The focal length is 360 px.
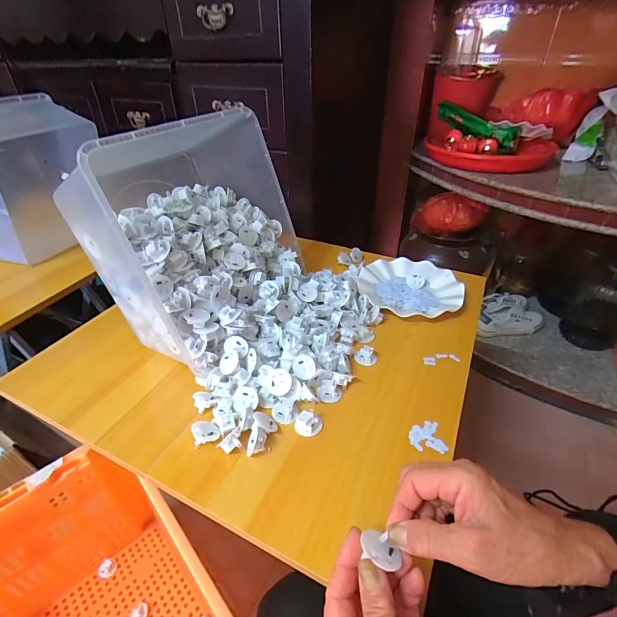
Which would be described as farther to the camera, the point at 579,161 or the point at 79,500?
the point at 579,161

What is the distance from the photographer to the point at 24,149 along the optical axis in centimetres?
69.6

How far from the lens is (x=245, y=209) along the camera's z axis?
619 mm

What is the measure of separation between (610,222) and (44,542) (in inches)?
50.27

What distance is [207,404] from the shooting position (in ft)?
1.469

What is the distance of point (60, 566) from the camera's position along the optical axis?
681 mm

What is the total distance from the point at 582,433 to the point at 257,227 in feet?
3.507

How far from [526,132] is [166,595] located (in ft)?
4.526

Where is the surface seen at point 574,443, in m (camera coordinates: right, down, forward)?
(0.742, 0.378, 1.008)

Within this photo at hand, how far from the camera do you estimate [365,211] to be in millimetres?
1472

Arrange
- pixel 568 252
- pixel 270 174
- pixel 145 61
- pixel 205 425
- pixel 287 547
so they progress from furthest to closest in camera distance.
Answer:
1. pixel 568 252
2. pixel 145 61
3. pixel 270 174
4. pixel 205 425
5. pixel 287 547

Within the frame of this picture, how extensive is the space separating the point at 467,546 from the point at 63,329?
1144 millimetres

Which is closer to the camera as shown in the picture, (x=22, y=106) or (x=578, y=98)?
(x=22, y=106)

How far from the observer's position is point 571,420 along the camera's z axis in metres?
1.035

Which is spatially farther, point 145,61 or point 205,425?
point 145,61

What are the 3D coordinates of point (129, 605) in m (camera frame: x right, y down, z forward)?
(-0.344, 0.572, 0.694)

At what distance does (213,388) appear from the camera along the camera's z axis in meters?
0.472

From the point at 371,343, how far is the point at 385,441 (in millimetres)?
168

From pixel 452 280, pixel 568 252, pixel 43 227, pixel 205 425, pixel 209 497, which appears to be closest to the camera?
pixel 209 497

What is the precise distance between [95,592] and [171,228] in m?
0.739

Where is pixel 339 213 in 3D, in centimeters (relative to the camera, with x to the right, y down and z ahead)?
(12.4, -38.6, 146.4)

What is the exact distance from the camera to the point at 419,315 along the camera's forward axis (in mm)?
587

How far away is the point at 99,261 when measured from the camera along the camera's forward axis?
1.512ft
